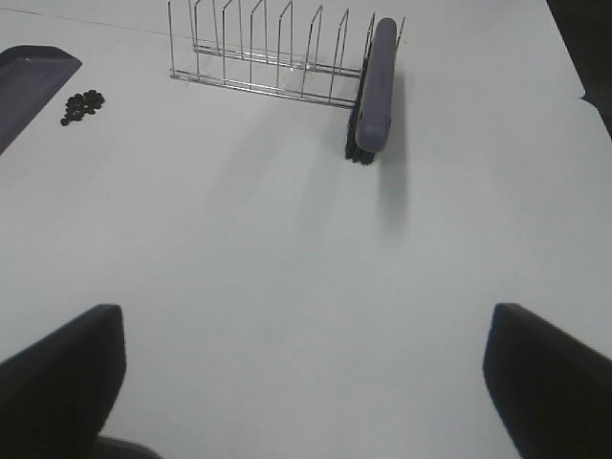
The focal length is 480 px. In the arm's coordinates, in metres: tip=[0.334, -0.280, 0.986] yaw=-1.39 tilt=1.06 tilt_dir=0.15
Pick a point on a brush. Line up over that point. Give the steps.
Brush: at (375, 86)
Where the gripper would land: below the image
Offset right in the image ≈ 0.077 m
Offset up in the image ≈ 0.317 m
Image right, in the arm's axes = (cos(yaw), sin(yaw)) = (cos(-1.39), sin(-1.39)) = (0.180, -0.984)
Image up, in the arm's axes = (-sin(yaw), cos(yaw)) = (0.984, 0.180)
Move = offset right × image right + offset up × image up = 0.077 × (0.180, -0.984) + 0.317 × (0.984, 0.180) = (0.326, -0.019) m
Target = tip + move = (0.334, -0.280) + (0.326, -0.019) = (0.660, -0.299) m
Length of the move = √(0.326² + (-0.019)²) = 0.327 m
Lined up before moving (within 0.02 m)? 0.327 ≥ 0.02, so no
